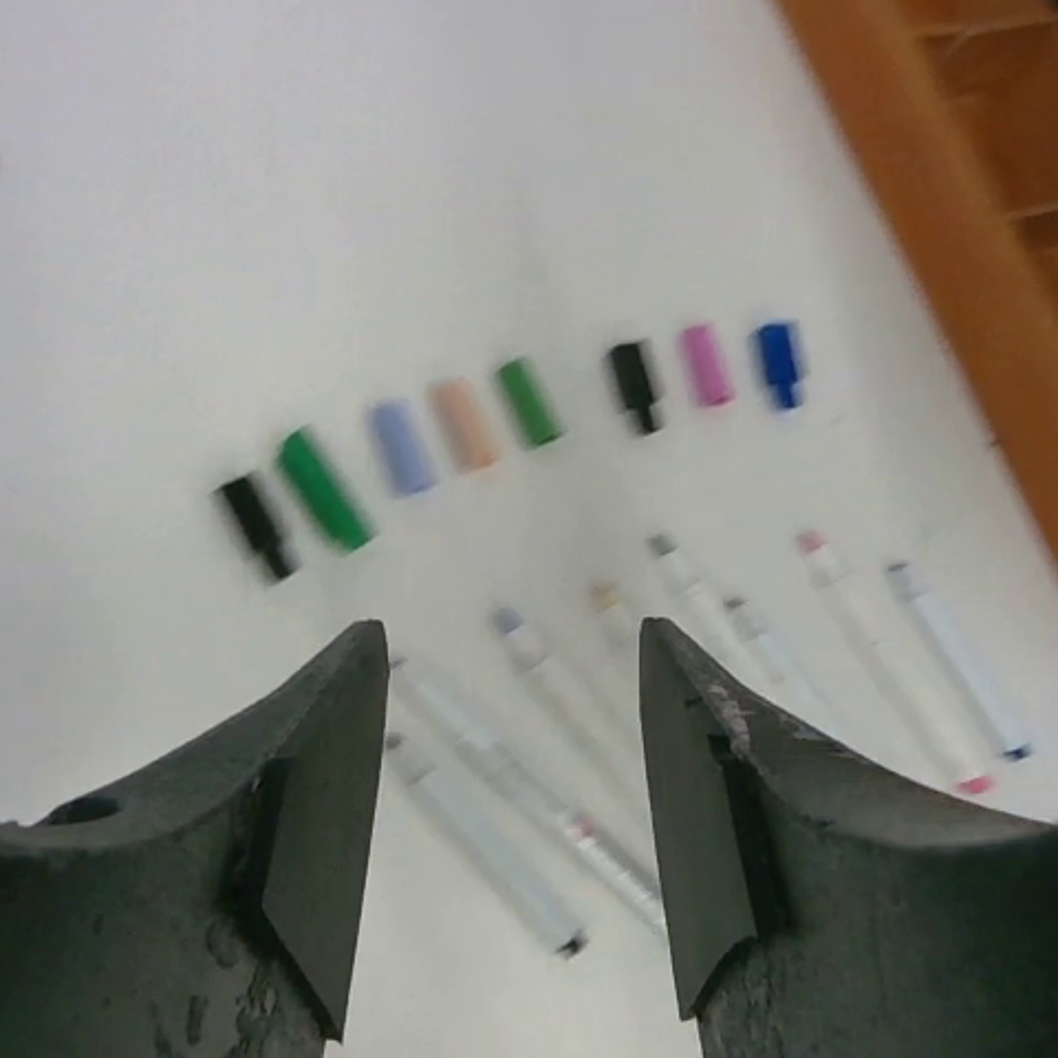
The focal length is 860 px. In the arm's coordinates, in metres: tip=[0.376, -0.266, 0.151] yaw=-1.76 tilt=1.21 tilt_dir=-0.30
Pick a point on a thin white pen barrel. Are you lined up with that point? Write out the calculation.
Thin white pen barrel: pixel (439, 794)
Where the gripper would land, going straight down: (407, 714)
Offset right in the picture ≈ 0.011 m
Offset up in the picture ≈ -0.023 m
Picture right, in the arm's axes = (cos(yaw), sin(yaw)) = (cos(-1.76), sin(-1.76)) = (-0.188, -0.982)
Picture up, in the arm's axes = (-sin(yaw), cos(yaw)) = (0.982, -0.188)
Move = offset right × picture right + offset up × picture up = 0.011 × (-0.188, -0.982) + (-0.023) × (0.982, -0.188) = (-0.025, -0.006) m
New position = tip + move = (0.376, -0.266) + (-0.025, -0.006) = (0.351, -0.272) m
Distance to move = √((-0.025)² + (-0.006)²) = 0.026 m
Lined up (within 0.02 m)? 0.026 ≥ 0.02, so no
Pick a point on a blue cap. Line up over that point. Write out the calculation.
Blue cap: pixel (411, 474)
Where the gripper would land, going straight down: (407, 714)
Offset right in the picture ≈ -0.003 m
Offset up in the picture ≈ 0.077 m
Picture right, in the arm's axes = (cos(yaw), sin(yaw)) = (cos(-1.76), sin(-1.76)) = (-0.188, -0.982)
Picture up, in the arm's axes = (-sin(yaw), cos(yaw)) = (0.982, -0.188)
Move = offset right × picture right + offset up × picture up = -0.003 × (-0.188, -0.982) + 0.077 × (0.982, -0.188) = (0.076, -0.012) m
New position = tip + move = (0.376, -0.266) + (0.076, -0.012) = (0.452, -0.278) m
Distance to move = √(0.076² + (-0.012)²) = 0.077 m
Lined up already (within 0.02 m)? 0.077 ≥ 0.02, so no
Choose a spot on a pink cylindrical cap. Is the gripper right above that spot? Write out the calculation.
Pink cylindrical cap: pixel (704, 362)
Where the gripper would land, going straight down: (407, 714)
Offset right in the picture ≈ 0.106 m
Offset up in the picture ≈ 0.131 m
Picture right, in the arm's axes = (cos(yaw), sin(yaw)) = (cos(-1.76), sin(-1.76)) = (-0.188, -0.982)
Picture up, in the arm's axes = (-sin(yaw), cos(yaw)) = (0.982, -0.188)
Move = offset right × picture right + offset up × picture up = 0.106 × (-0.188, -0.982) + 0.131 × (0.982, -0.188) = (0.109, -0.129) m
New position = tip + move = (0.376, -0.266) + (0.109, -0.129) = (0.485, -0.395) m
Distance to move = √(0.109² + (-0.129)²) = 0.169 m
Lined up (within 0.02 m)? 0.169 ≥ 0.02, so no
